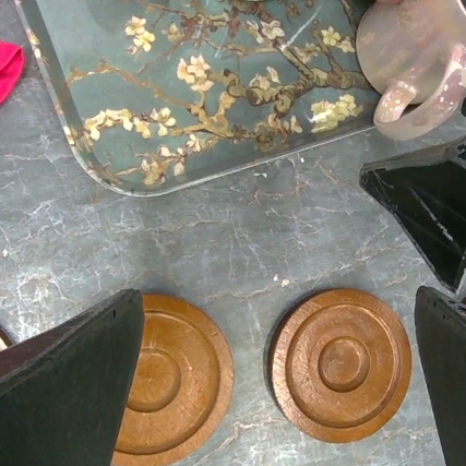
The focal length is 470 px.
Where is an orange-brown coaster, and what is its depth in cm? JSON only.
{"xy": [341, 348], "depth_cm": 34.2}
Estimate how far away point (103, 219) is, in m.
0.307
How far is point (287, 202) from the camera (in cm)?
34.5
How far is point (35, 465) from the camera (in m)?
0.084
